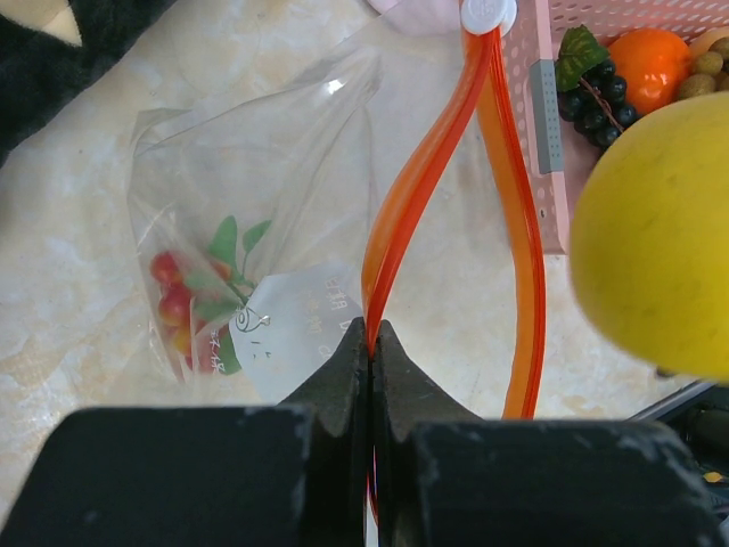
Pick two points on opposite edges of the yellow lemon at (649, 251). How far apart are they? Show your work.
Real size ≈ 6.0 cm
Endpoints: (649, 115), (649, 360)
Size in pixels = 360 - 115 = 245 px
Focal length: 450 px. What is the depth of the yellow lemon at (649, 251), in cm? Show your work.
Depth = focal length * real size / size in pixels = 450 * 6.0 / 245 = 11.0 cm
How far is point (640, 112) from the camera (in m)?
0.392
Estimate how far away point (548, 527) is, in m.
0.029
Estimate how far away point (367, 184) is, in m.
0.361
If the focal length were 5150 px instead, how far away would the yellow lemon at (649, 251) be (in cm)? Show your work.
Depth = focal length * real size / size in pixels = 5150 * 6.0 / 245 = 126.1 cm
